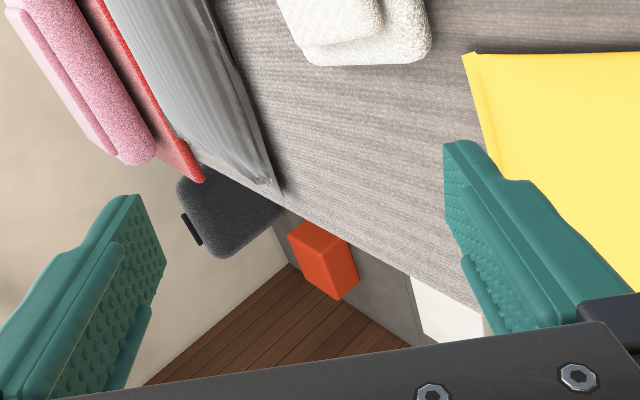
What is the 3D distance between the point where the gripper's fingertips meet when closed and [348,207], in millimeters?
807

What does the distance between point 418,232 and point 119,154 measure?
1091 millimetres

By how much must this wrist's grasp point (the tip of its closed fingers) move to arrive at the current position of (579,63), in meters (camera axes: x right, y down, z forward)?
(0.234, -0.121, 0.260)

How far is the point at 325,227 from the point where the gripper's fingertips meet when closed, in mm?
956

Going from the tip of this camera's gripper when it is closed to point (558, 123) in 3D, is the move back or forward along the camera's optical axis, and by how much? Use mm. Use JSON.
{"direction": "forward", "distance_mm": 293}

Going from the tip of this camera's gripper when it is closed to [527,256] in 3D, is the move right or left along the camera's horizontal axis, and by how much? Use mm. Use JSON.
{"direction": "right", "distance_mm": 48}

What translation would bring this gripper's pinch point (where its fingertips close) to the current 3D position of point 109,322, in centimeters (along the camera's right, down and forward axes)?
(-4.5, 2.8, -3.6)

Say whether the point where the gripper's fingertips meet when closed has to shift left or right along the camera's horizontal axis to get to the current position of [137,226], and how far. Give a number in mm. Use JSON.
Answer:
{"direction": "left", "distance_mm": 48}

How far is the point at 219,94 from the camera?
3.195ft

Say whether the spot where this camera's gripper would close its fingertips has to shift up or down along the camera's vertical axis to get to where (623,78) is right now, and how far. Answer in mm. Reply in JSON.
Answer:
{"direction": "up", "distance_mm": 102}

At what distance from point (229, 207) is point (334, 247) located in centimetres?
59.6

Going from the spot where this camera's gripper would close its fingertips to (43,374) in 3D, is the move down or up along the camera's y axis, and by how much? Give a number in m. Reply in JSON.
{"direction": "down", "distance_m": 0.031}

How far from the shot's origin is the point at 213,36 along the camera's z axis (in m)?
0.883

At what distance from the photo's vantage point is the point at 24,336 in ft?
0.313

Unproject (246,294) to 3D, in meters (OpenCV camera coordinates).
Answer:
(-0.485, 0.623, 3.122)

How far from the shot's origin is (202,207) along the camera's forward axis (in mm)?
2342

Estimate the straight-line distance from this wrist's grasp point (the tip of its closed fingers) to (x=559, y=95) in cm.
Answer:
37.3

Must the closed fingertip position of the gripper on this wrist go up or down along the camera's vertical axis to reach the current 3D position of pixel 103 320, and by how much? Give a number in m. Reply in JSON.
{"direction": "down", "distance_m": 0.027}

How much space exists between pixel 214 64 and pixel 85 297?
2.902ft

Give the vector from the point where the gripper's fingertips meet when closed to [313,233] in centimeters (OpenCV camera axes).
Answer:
(-2.5, 16.4, 219.2)
